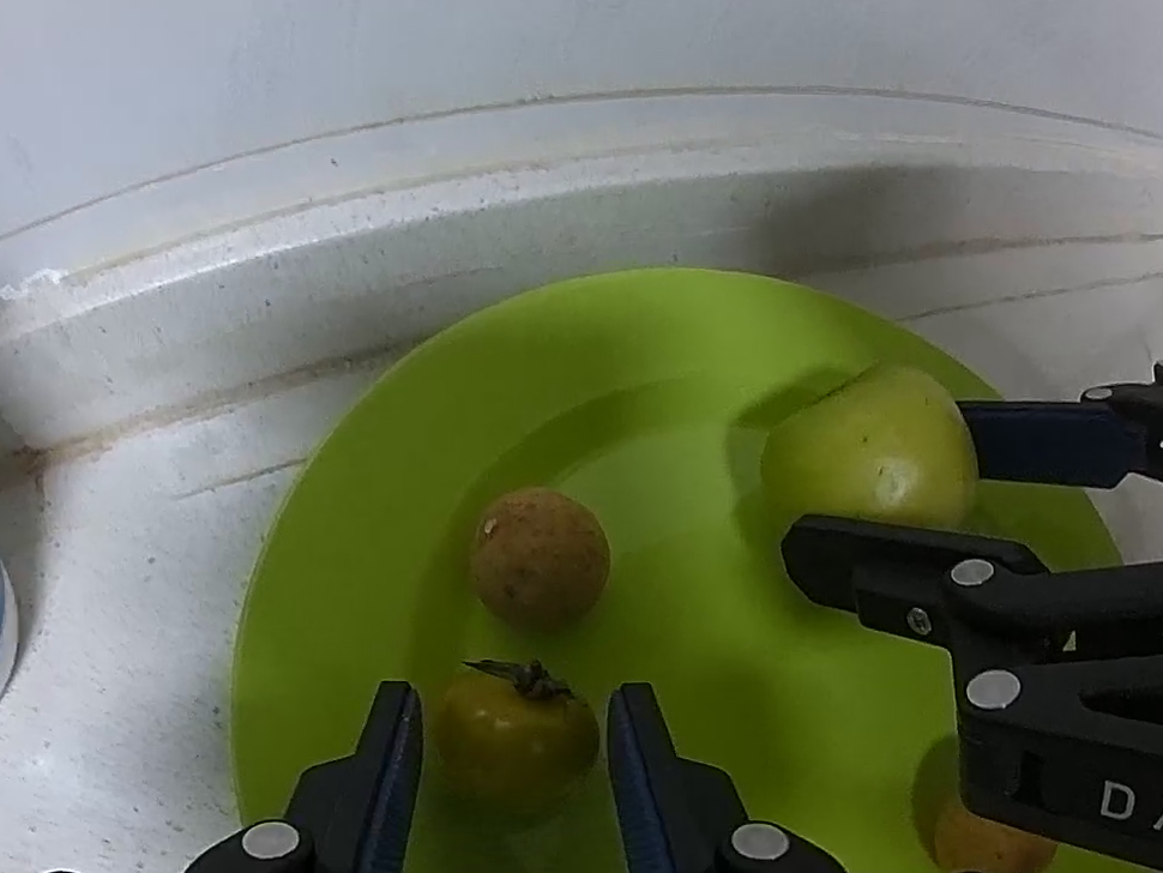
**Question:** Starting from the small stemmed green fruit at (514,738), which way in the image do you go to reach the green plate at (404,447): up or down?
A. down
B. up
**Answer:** B.

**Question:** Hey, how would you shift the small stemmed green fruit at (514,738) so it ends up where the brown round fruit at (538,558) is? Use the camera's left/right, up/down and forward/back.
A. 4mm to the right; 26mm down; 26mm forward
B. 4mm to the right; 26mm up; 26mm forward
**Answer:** B.

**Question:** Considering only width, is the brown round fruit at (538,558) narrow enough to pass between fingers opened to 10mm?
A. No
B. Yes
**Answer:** A.

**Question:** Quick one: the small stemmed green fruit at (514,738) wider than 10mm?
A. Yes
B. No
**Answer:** A.

